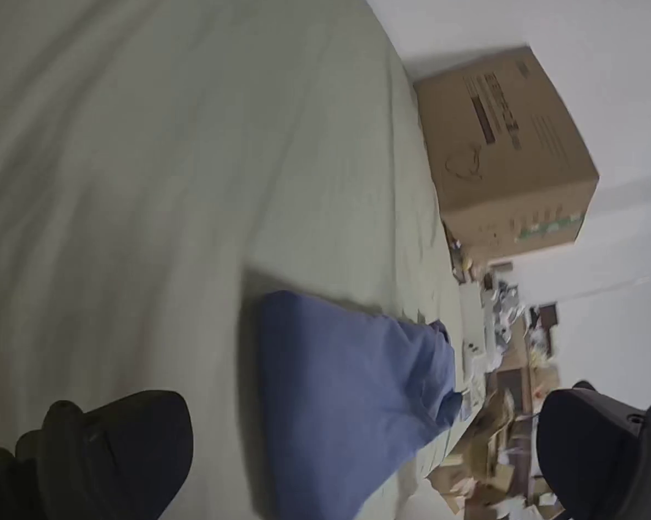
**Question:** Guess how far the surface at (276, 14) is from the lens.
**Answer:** Approximately 26.5 cm.

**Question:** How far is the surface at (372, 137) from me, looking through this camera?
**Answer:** Approximately 44.3 cm.

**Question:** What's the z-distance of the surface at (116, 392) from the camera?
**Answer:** Approximately 10.0 cm.

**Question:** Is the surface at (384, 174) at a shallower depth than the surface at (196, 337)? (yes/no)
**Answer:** No.

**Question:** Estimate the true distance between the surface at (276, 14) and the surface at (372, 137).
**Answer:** Approximately 23.3 cm.

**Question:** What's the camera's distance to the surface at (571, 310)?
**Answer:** Approximately 245.3 cm.

